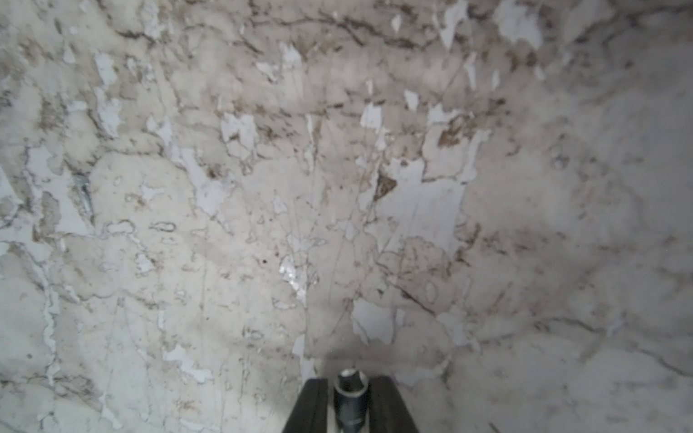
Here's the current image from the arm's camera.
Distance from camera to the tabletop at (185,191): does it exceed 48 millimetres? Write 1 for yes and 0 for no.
1
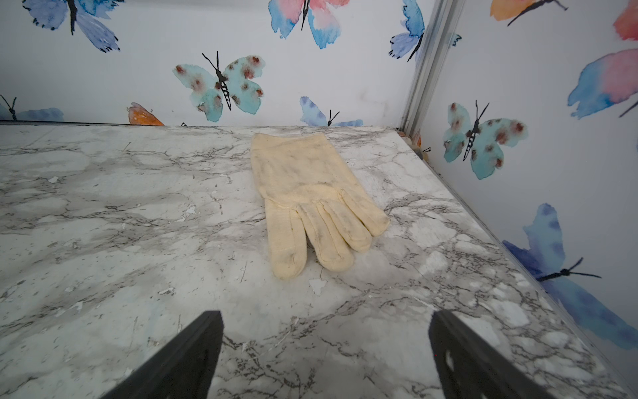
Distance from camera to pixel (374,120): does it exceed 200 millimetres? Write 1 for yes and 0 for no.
1
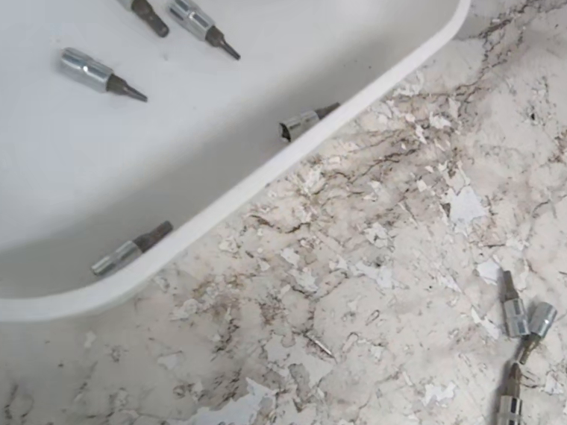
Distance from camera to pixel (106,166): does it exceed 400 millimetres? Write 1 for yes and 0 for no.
0
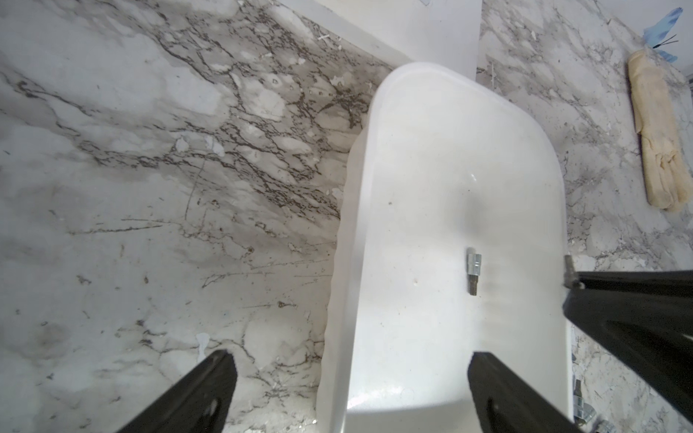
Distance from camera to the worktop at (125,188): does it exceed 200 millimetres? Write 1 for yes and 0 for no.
0
